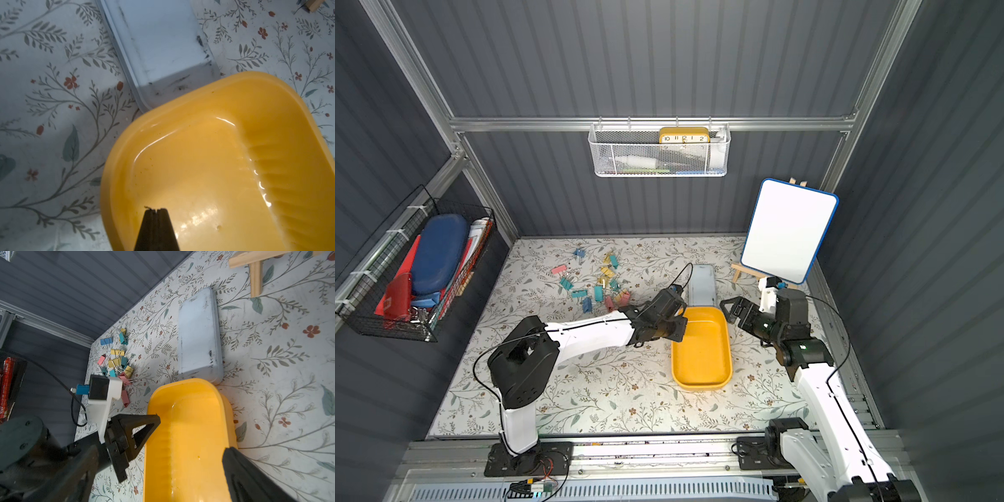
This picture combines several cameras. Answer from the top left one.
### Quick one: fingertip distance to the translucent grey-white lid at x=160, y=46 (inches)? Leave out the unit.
5

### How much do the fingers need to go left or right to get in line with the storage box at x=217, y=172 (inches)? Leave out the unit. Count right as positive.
3

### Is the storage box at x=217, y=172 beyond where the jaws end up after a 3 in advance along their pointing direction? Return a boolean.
false

